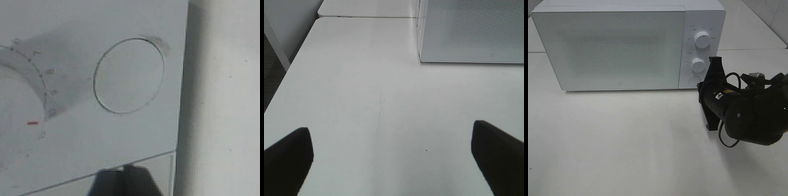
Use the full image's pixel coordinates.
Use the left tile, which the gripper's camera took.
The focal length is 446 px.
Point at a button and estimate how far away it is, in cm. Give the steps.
Position in the image: (129, 74)
Opposite edges: (128, 39), (128, 113)
Span in the image = 113 - 39 = 74 px
Real span ~ 3.4 cm
Distance from the camera = focal length * real span / span in the image = 446 * 3.4 / 74 = 20.5 cm
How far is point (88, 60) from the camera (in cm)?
18.3
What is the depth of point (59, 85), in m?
0.181
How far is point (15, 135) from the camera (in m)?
0.161
